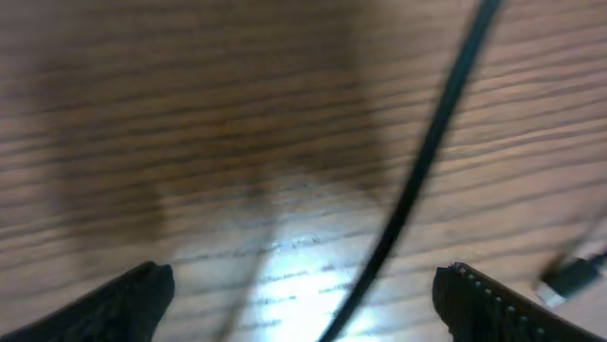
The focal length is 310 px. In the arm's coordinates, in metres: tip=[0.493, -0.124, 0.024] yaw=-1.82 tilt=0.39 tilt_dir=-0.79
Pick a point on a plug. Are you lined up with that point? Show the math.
Plug: at (569, 278)
Where the gripper would land: (288, 248)
Offset right in the image ≈ 0.138 m
Offset up in the image ≈ -0.024 m
Image right, in the arm's axes = (cos(yaw), sin(yaw)) = (cos(-1.82), sin(-1.82)) = (-0.247, -0.969)
Image up, in the arm's axes = (-sin(yaw), cos(yaw)) = (0.969, -0.247)
Move = offset right · image right + offset up · image up = 0.138 · (-0.247, -0.969) + (-0.024) · (0.969, -0.247) = (-0.057, -0.128) m
New position = tip + move = (0.493, -0.124) + (-0.057, -0.128) = (0.436, -0.252) m
Length of the move = √((-0.057)² + (-0.128)²) = 0.140 m
Lined up (within 0.02 m)? 0.140 ≥ 0.02, so no
